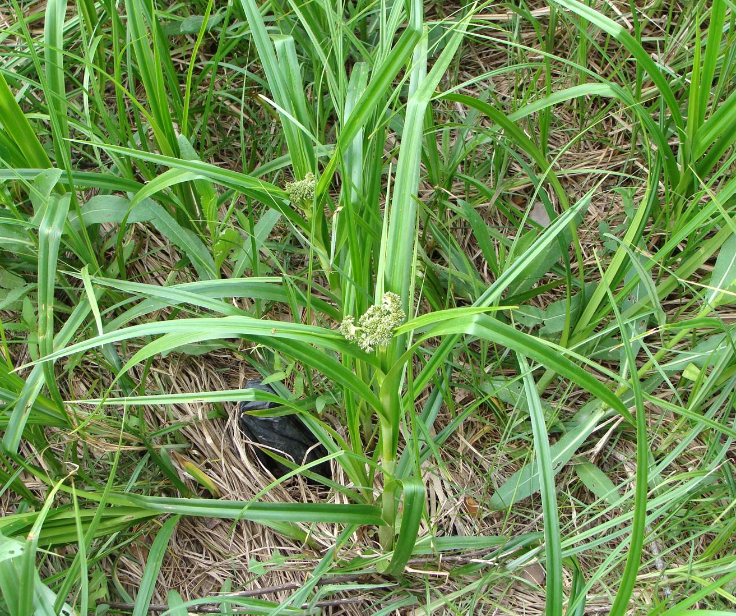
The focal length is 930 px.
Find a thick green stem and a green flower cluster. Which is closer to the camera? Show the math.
Thick green stem: at (387, 488), depth ≈ 69.2 cm
Green flower cluster: at (375, 323), depth ≈ 59.1 cm
Depths: 59.1 < 69.2
Closer: green flower cluster
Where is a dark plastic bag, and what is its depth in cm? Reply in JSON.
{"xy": [279, 436], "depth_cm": 79.6}
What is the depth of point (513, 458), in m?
0.787
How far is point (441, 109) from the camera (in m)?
0.922
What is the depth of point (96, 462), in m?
0.800
